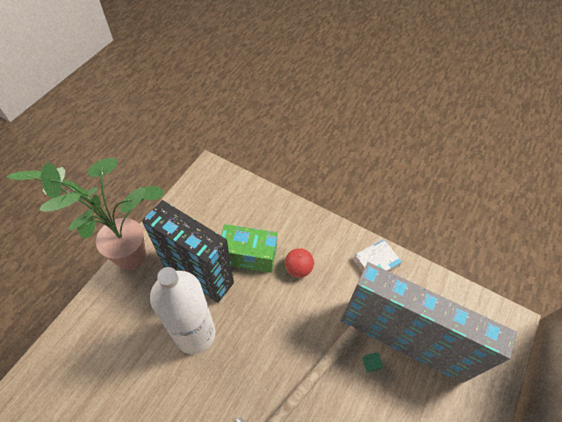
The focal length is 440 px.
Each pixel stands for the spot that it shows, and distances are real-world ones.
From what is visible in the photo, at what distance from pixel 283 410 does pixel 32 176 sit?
0.66 m

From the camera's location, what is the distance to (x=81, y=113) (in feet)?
7.51

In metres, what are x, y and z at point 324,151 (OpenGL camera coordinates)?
(0.219, 0.299, -2.200)

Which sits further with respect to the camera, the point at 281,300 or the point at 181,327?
the point at 281,300

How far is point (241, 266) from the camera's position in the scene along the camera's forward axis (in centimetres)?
102.4

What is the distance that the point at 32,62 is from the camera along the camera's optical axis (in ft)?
7.22

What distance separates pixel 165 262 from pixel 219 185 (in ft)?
0.88

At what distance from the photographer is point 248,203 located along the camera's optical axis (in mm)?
1127

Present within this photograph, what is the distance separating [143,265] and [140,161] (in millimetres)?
1225

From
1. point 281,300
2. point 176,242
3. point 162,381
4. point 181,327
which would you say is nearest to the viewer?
point 181,327

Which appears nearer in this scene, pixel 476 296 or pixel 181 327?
pixel 181 327

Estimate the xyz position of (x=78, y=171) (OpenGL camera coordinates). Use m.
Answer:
(-0.971, 0.188, -2.093)

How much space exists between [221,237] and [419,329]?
1.332ft

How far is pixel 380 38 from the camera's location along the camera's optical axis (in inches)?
105.84

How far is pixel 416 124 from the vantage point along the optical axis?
2.32m

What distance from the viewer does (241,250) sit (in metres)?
0.97

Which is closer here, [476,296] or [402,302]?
[402,302]

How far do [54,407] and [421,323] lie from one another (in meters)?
0.73

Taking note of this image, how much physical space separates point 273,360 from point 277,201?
0.40 m

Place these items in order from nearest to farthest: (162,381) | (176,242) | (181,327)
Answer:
(181,327) < (176,242) < (162,381)

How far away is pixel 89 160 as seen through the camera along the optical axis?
213.1cm

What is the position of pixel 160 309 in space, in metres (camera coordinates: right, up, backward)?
(-0.200, -0.163, -0.721)

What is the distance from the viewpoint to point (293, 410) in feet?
2.82
